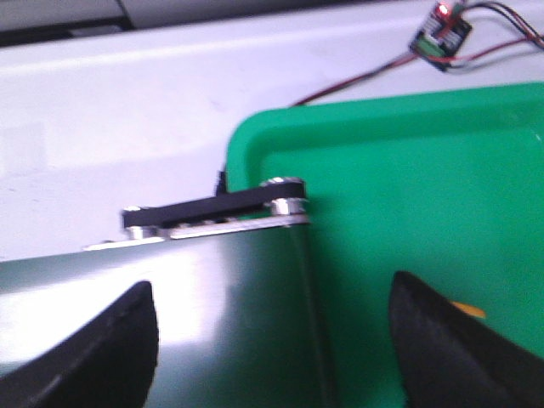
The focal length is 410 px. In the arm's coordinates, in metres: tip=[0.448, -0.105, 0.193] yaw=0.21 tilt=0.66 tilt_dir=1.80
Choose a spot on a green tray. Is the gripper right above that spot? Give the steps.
Green tray: at (426, 184)
Spot straight below the gripper: (280, 316)
Error right in the image ≈ 0.109 m
Error up in the image ≈ 0.090 m
Image right, in the arm's axes = (cos(yaw), sin(yaw)) = (cos(0.21), sin(0.21)) = (0.978, 0.208)
Image up, in the arm's axes = (-sin(yaw), cos(yaw)) = (-0.208, 0.978)
Move = error right × image right + error up × image up = 0.109 × (0.978, 0.208) + 0.090 × (-0.208, 0.978) = (0.088, 0.111) m
Target = tip + move = (0.448, -0.105) + (0.088, 0.111) = (0.536, 0.006) m
Distance to move = √(0.088² + 0.111²) = 0.142 m
Lined up (within 0.02 m)? 0.142 ≥ 0.02, so no
